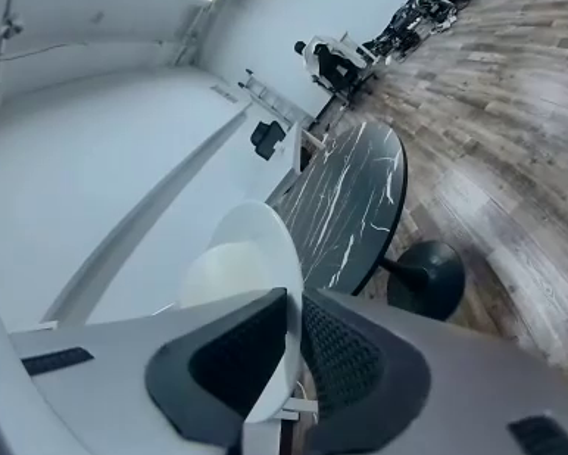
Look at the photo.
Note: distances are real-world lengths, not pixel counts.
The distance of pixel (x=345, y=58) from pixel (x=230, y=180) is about 7.0 feet.
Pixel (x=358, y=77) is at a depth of 8.8 feet.
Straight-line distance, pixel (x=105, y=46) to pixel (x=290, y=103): 10.9 feet.
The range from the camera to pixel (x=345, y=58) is 7.4 feet.
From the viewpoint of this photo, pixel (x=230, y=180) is 7.9 feet away.
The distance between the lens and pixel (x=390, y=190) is 1.5 feet.
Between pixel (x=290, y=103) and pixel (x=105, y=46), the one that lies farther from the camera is pixel (x=290, y=103).
